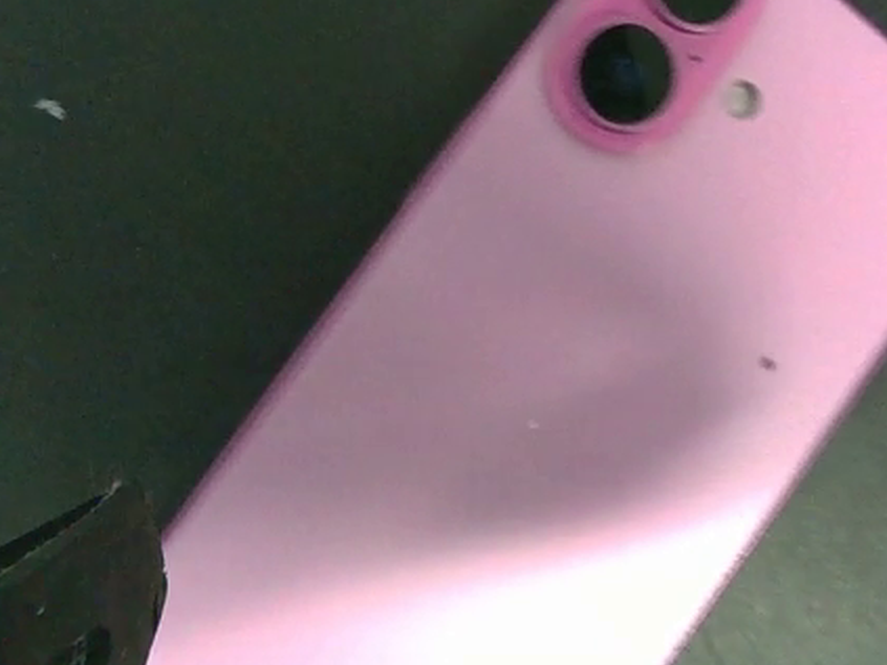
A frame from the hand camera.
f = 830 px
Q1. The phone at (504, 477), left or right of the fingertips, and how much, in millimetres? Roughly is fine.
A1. 5 mm to the left

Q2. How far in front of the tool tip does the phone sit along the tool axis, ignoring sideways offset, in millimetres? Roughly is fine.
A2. About 20 mm

